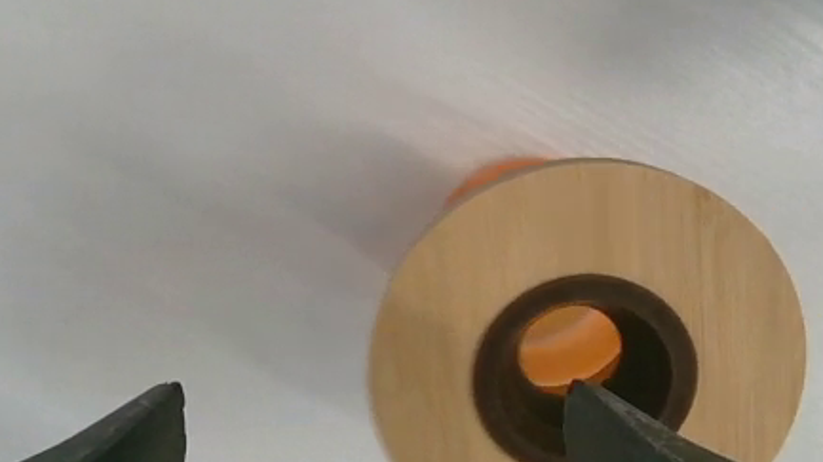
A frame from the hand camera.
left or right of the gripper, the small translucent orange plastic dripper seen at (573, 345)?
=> right
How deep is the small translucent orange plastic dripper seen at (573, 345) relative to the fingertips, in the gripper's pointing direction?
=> 5.5 centimeters
